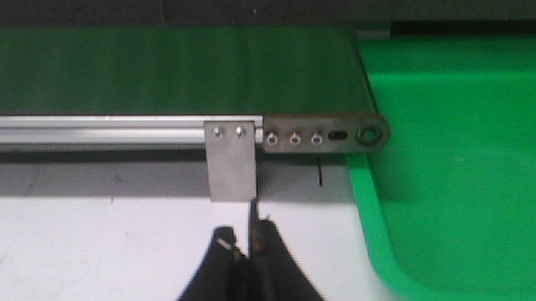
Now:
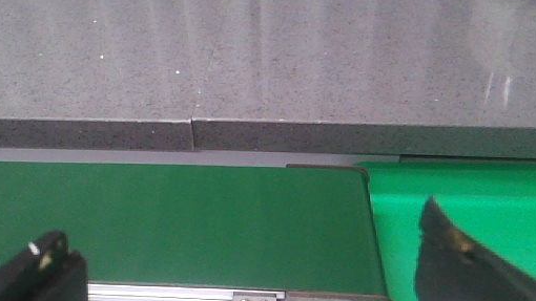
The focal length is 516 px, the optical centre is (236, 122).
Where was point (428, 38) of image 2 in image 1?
out of view
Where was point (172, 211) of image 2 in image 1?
[137, 61]
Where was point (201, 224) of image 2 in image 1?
[169, 71]
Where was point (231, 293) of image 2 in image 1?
[202, 122]
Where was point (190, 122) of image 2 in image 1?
out of view
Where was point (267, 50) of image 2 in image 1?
out of view
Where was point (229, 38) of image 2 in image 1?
out of view
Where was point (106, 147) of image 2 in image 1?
[67, 23]
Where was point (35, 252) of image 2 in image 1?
on the gripper
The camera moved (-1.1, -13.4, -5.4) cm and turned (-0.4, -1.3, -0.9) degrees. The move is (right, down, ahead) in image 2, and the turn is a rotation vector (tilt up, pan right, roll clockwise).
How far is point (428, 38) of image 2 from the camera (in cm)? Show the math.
Same point in image 1: out of view, so can't triangulate
Estimated depth ≈ 70.6 cm
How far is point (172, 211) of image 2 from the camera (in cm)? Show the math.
Same point in image 1: (137, 61)
Lens distortion: small
Without the rotation = (137, 61) rotated by (0.4, 1.3, 0.9) degrees = (150, 56)
Shift in y = 56 - 211 = -155 px
Pixels from centre = 56 - 122 = -66 px
Depth = (focal length * move down - pixels from centre * move ahead) / shift = (516 * (-13.4) - (-66) * (-5.4)) / (-155) = (-6914.4 - 356.4) / (-155) = -7270.8 / (-155) = 46.9 cm
